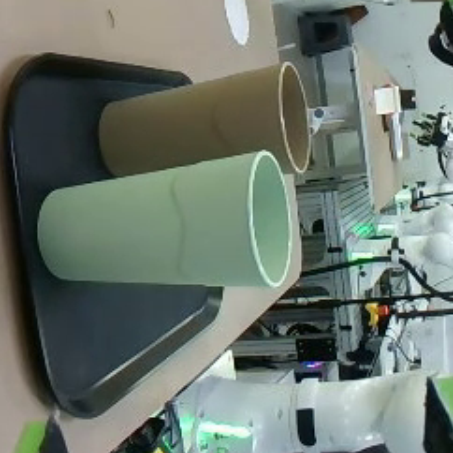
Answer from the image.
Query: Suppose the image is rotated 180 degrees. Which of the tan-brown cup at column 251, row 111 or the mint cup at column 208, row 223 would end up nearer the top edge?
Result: the mint cup
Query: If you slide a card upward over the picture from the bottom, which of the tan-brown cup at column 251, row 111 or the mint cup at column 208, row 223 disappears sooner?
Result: the mint cup
